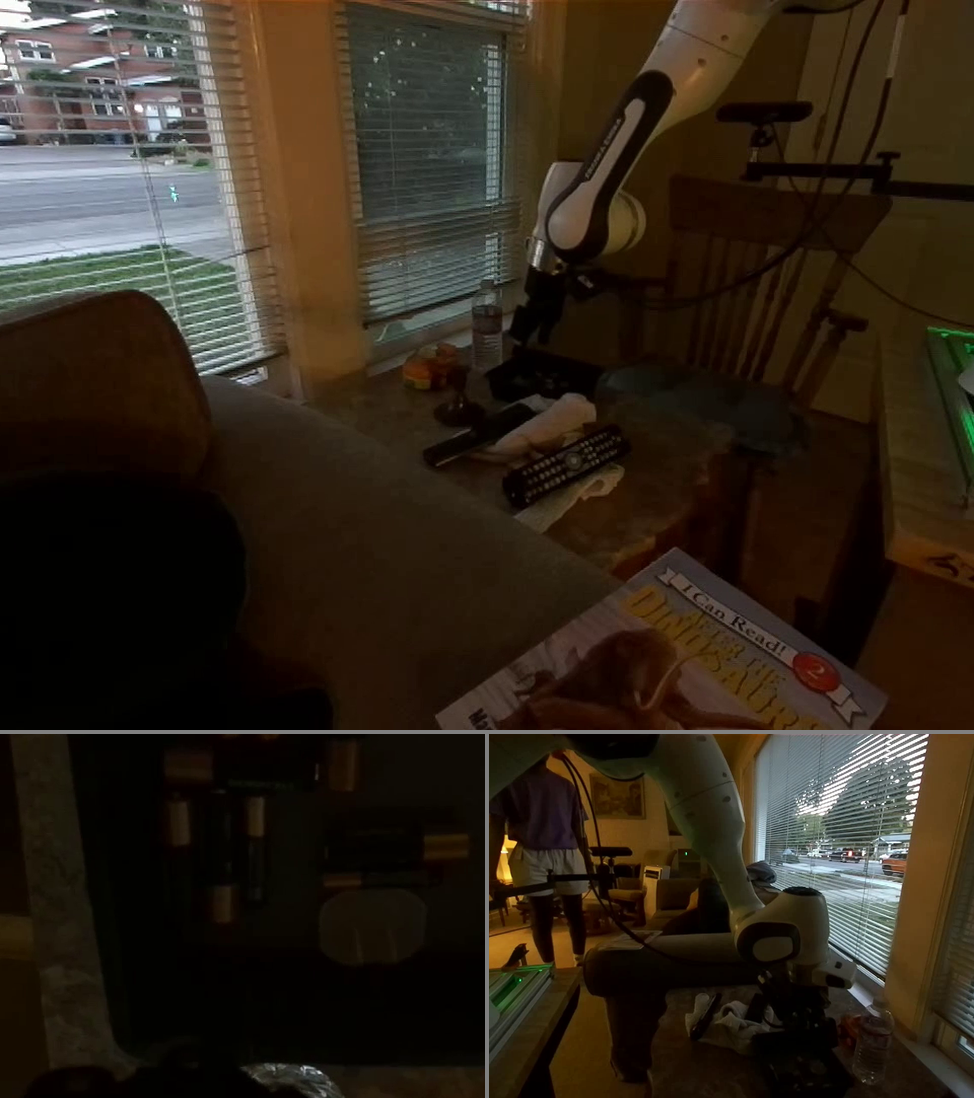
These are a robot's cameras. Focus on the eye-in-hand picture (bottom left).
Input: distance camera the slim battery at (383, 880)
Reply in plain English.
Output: It's about 21.9 centimetres away.
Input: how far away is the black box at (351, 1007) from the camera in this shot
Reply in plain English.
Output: It's 23.0 centimetres away.
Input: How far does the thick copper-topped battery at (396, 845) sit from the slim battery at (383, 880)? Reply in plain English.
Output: Best guess: 1.5 centimetres.
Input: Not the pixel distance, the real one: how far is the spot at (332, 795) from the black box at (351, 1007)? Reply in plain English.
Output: Just about 7.7 centimetres.
